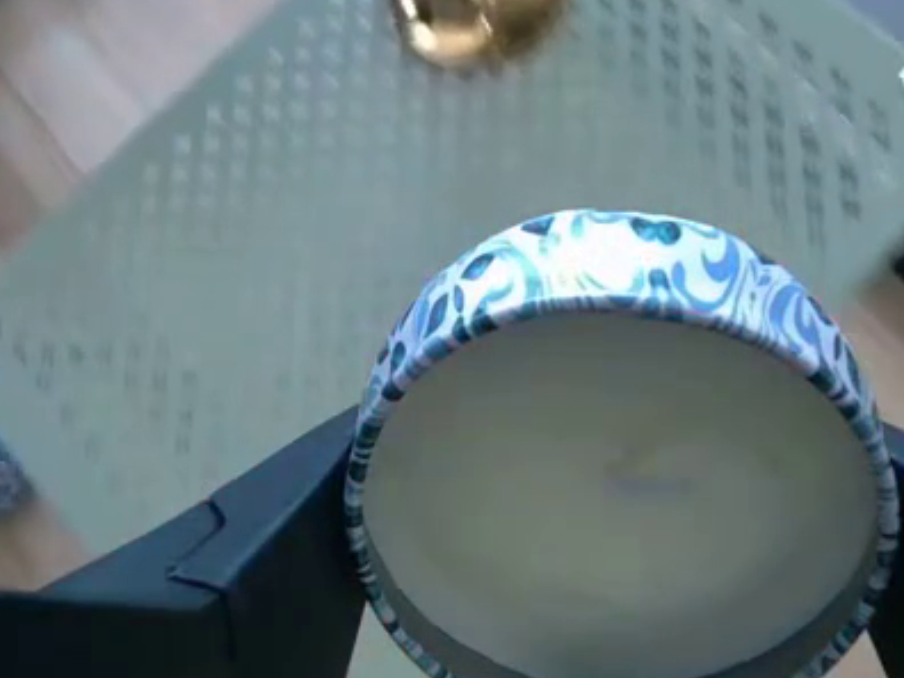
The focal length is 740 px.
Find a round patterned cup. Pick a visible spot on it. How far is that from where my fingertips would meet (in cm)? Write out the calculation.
Where the fingertips would meet: pixel (617, 433), depth ~ 10.9 cm
Round patterned cup: pixel (624, 507), depth ~ 8.3 cm
Ahead = object depth - fingertip depth = 8.3 - 10.9 = -2.6 cm
Right of the fingertips ~ -0.2 cm
Down from the fingertips ~ 0.4 cm
Straight-line distance = sqrt(ahead**2 + right**2 + down**2) = sqrt((-2.6)**2 + (-0.2)**2 + 0.4**2) = 2.6 cm
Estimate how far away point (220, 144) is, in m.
0.28
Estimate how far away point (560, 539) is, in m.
0.09
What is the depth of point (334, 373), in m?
0.25
